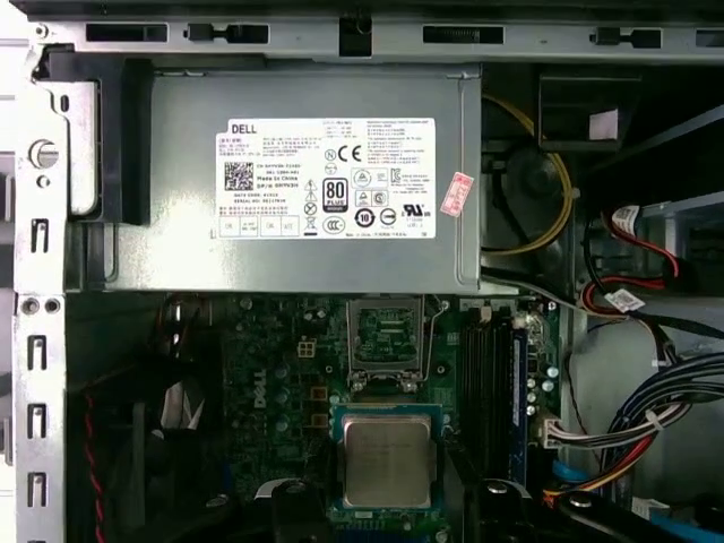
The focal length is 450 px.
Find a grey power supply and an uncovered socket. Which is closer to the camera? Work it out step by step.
Grey power supply: at (307, 182), depth ≈ 15.8 cm
Uncovered socket: at (385, 335), depth ≈ 30.1 cm
Comparison: 15.8 < 30.1
Closer: grey power supply
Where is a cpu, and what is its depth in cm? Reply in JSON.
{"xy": [387, 459], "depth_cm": 15.3}
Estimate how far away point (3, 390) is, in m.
0.293
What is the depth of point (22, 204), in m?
0.144
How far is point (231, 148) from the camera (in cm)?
15.7
